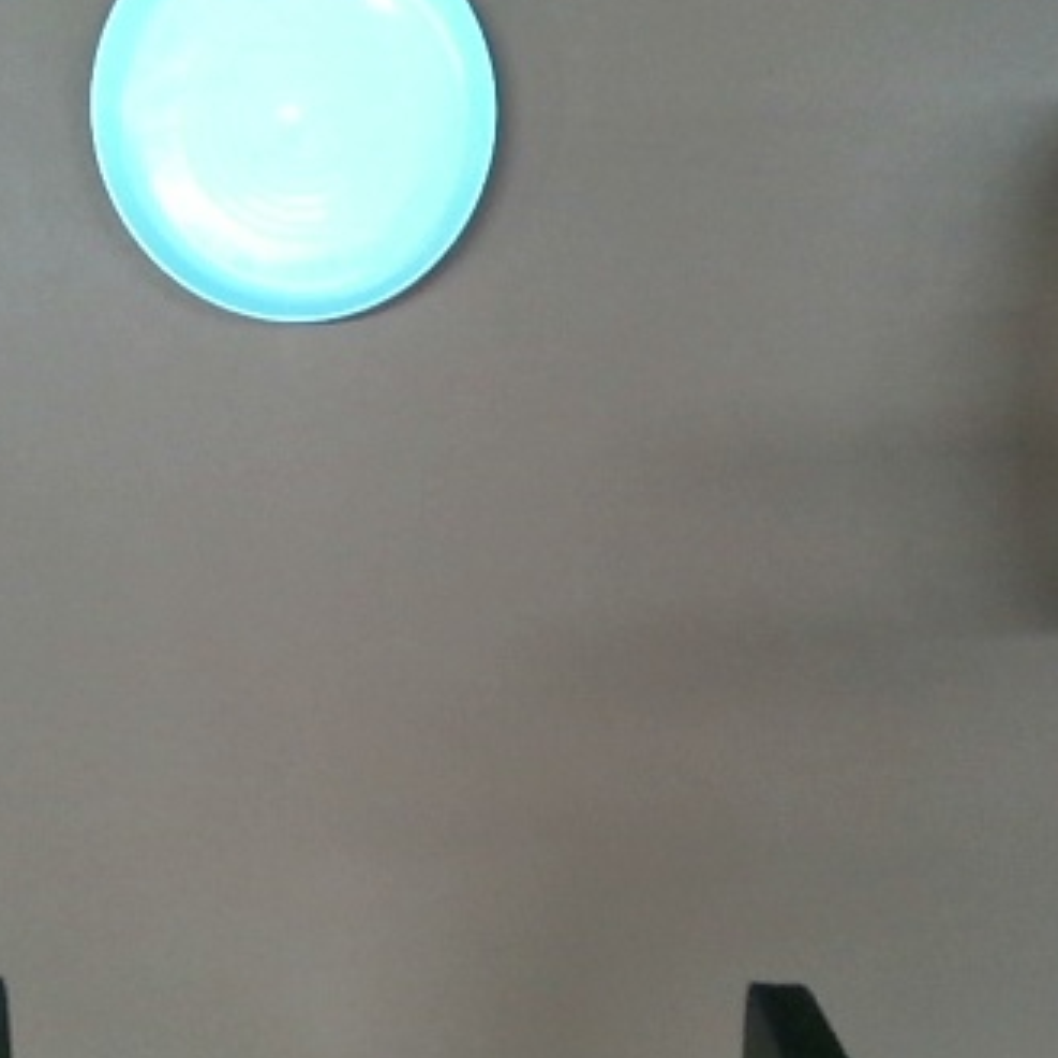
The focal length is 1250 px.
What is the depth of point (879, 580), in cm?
62.5
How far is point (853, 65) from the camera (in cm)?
57.4
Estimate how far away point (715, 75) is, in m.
0.58
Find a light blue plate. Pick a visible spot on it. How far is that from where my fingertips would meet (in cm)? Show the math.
Where the fingertips would meet: at (375, 1054), depth ~ 16.4 cm
Light blue plate: at (297, 104), depth ~ 57.7 cm
Ahead = object depth - fingertip depth = 57.7 - 16.4 = 41.3 cm
Right of the fingertips ~ -6.2 cm
Down from the fingertips ~ -28.4 cm
Straight-line distance = sqrt(ahead**2 + right**2 + down**2) = sqrt(41.3**2 + (-6.2)**2 + (-28.4)**2) = 50.5 cm
